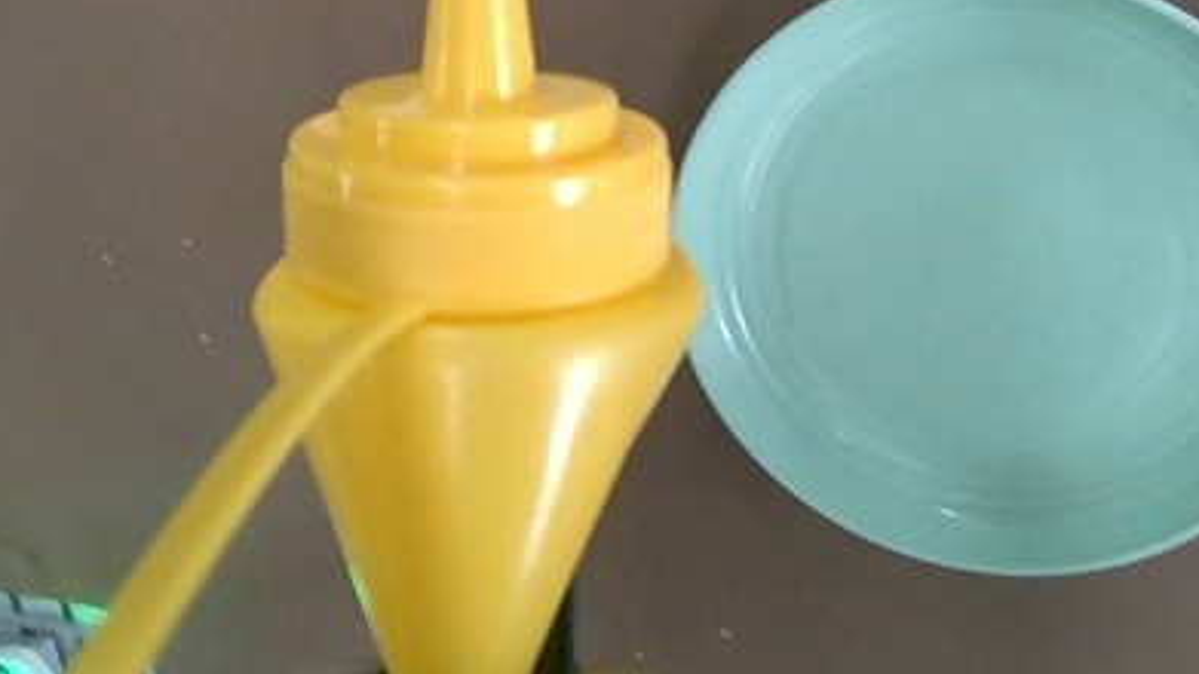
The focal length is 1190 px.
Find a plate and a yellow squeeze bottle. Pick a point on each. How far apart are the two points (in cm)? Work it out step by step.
Plate: pixel (1013, 231), depth ≈ 37.1 cm
Yellow squeeze bottle: pixel (482, 188), depth ≈ 10.6 cm
Gap in the image plane ≈ 14.5 cm
Depth gap = 37.1 - 10.6 = 26.5 cm
Straight-line distance = √(gap in the image plane² + depth gap²) = √(14.5² + 26.5²) = 30.2 cm
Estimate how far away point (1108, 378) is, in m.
0.37
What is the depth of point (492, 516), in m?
0.11
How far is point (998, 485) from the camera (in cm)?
39.3
